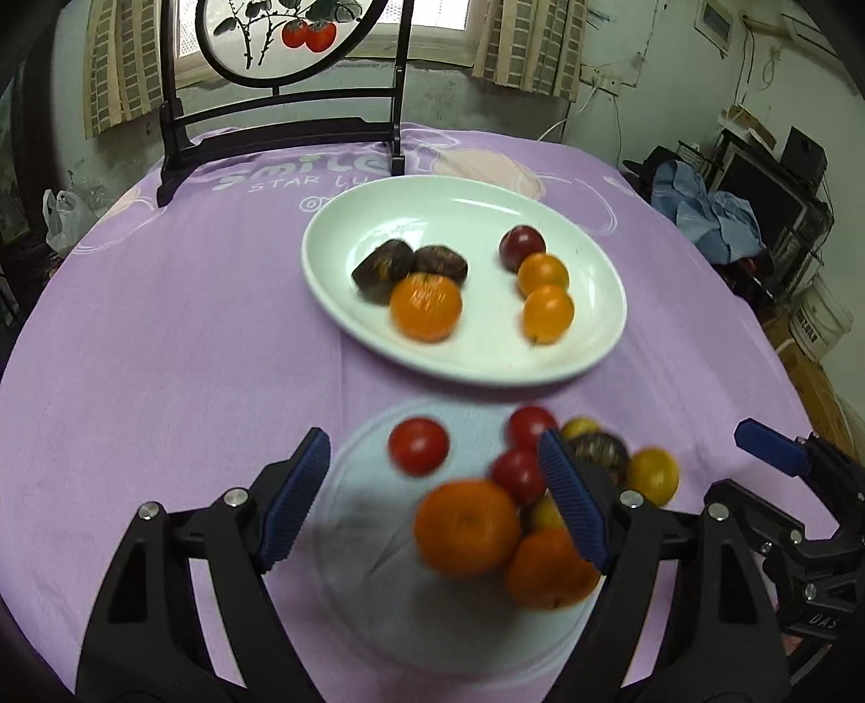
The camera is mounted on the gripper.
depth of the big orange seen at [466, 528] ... 11.5 cm
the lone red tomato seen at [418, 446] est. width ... 3.0 cm
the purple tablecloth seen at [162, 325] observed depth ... 19.1 cm
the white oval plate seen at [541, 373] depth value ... 16.7 cm
